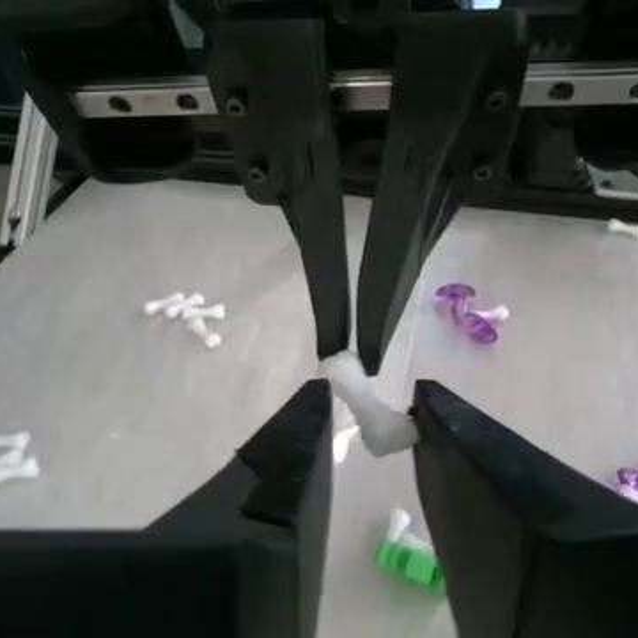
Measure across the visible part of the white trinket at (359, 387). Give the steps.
Physical size: about 2.2 cm
Opposite edges: (338, 354), (400, 450)
Size in pixels = sqrt((400 - 338)^2 + (450 - 354)^2) = 114 px
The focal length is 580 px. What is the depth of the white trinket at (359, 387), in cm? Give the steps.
Distance from the camera = focal length * physical size / size in pixels = 580 * 2.2 / 114 = 11.2 cm
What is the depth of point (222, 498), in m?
0.064
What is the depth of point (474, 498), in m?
0.076
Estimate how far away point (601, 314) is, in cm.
34.4
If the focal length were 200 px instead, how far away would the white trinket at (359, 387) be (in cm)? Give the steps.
Distance from the camera = focal length * physical size / size in pixels = 200 * 2.2 / 114 = 3.9 cm
